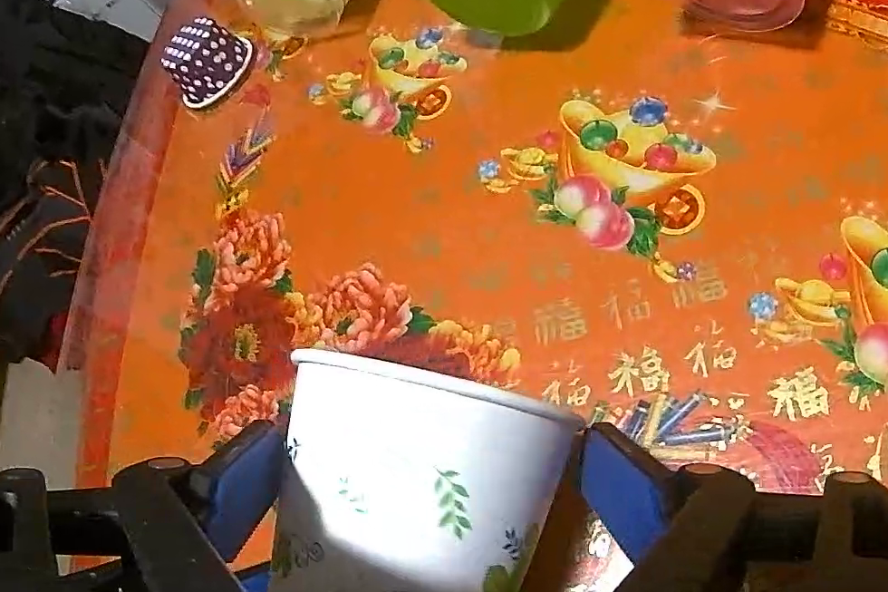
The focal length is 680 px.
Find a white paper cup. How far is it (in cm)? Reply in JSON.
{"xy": [418, 488], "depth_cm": 10.8}
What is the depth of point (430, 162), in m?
0.247
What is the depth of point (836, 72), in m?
0.184
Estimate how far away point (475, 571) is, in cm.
10.9
